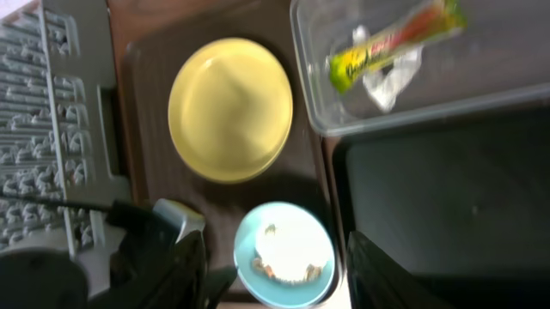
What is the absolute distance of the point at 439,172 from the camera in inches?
11.47

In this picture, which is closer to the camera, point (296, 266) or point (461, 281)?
point (461, 281)

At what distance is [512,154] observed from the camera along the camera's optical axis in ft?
0.88

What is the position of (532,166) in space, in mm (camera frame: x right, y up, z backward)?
(246, -12, -262)

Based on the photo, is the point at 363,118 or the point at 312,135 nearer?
the point at 363,118

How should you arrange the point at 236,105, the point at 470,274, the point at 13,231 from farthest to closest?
the point at 13,231 → the point at 236,105 → the point at 470,274

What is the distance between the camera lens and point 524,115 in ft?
0.86

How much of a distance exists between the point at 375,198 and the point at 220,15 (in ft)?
1.03

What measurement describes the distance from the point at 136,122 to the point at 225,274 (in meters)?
0.29

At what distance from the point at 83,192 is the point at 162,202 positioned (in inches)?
9.18

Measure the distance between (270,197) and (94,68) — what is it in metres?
0.34

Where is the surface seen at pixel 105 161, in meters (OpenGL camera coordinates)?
(-0.256, -0.013, -0.424)

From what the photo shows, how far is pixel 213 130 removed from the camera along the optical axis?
0.39 metres

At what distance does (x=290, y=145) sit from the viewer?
0.35 metres

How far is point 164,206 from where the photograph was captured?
8.93 inches

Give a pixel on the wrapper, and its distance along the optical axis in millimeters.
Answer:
(395,39), 262 millimeters

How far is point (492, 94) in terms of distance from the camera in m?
0.26

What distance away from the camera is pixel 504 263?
27.2cm
